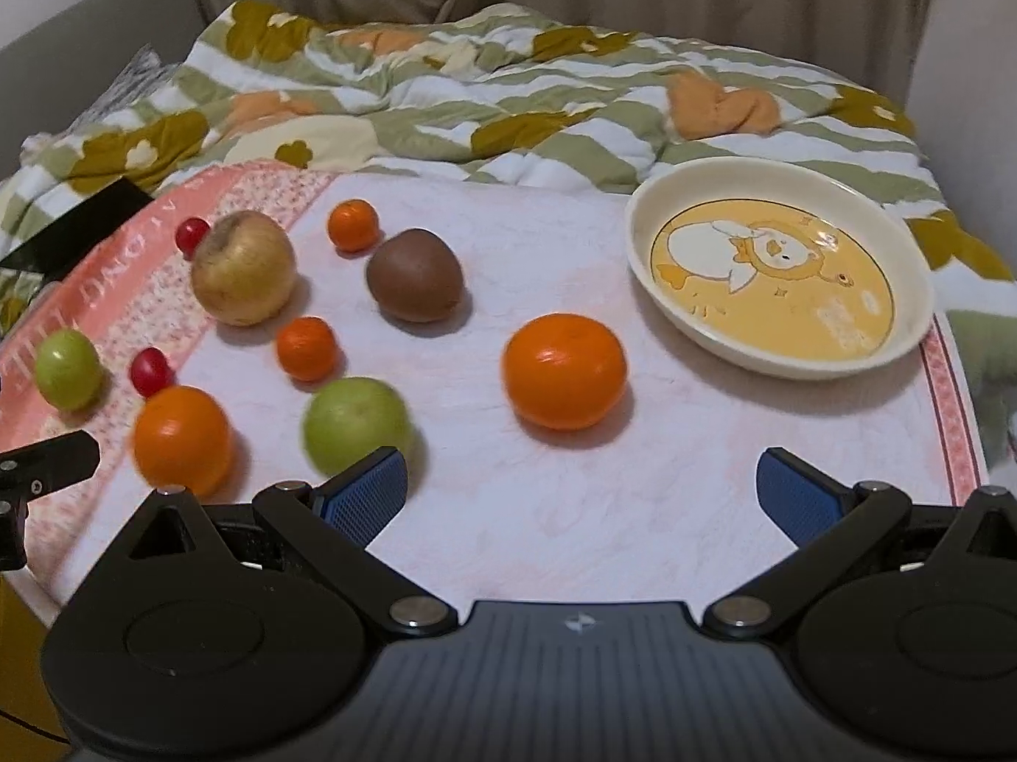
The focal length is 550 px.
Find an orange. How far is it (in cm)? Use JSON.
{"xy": [564, 369], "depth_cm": 24.3}
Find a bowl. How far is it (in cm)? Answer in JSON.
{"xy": [777, 266], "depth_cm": 34.1}
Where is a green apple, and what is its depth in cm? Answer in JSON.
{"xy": [355, 415], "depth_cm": 21.5}
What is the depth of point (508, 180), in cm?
67.4
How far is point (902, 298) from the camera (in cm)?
30.9
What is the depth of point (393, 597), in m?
0.061
